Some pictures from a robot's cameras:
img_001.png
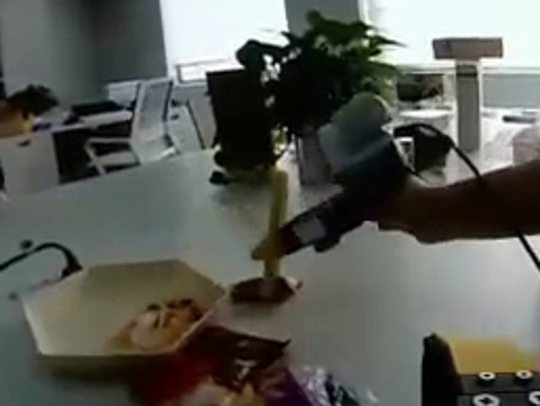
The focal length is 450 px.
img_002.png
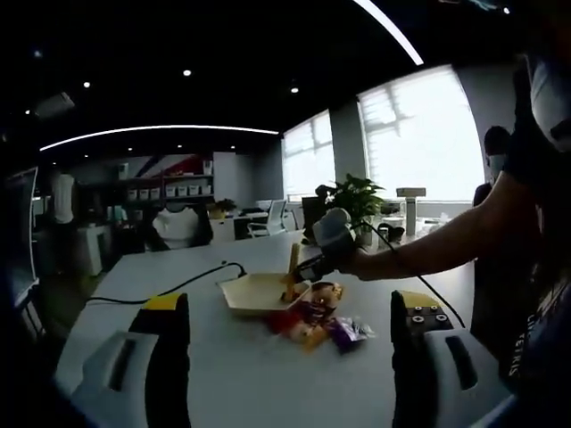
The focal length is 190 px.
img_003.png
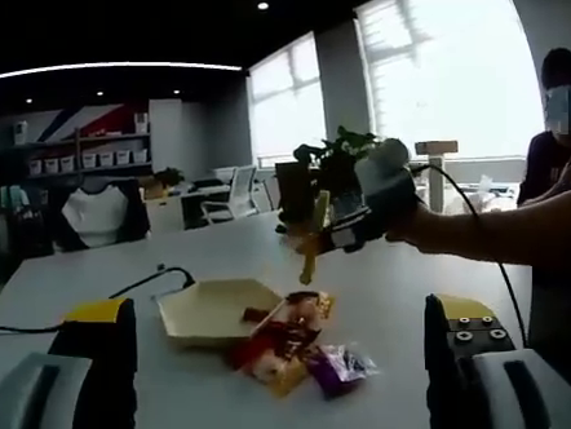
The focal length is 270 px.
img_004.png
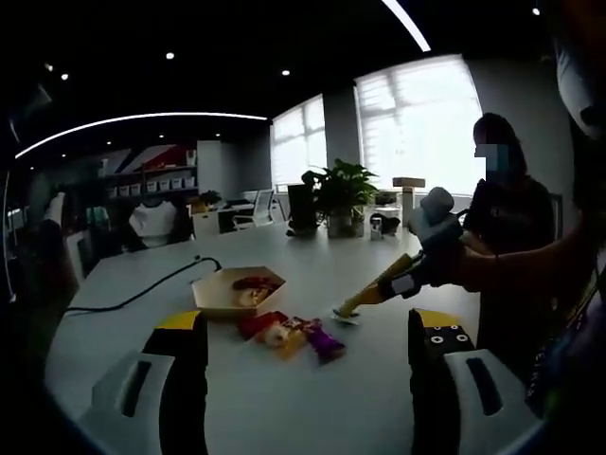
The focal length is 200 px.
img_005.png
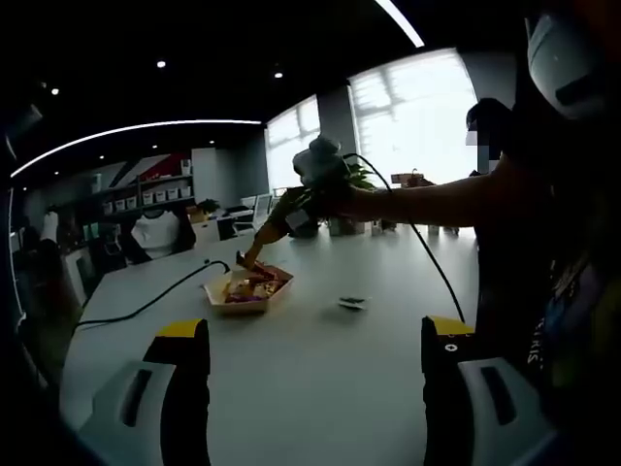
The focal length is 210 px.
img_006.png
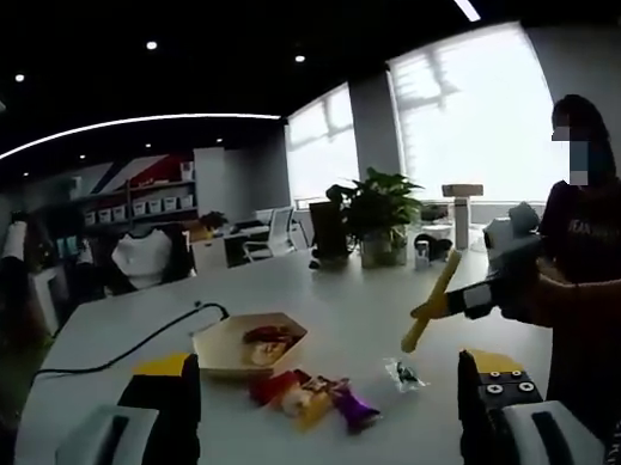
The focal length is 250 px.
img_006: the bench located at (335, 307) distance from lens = 560mm
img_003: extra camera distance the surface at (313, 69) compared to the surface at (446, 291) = 2546mm
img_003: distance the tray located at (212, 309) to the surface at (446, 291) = 423mm
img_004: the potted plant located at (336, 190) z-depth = 891mm
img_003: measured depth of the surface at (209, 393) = 262mm
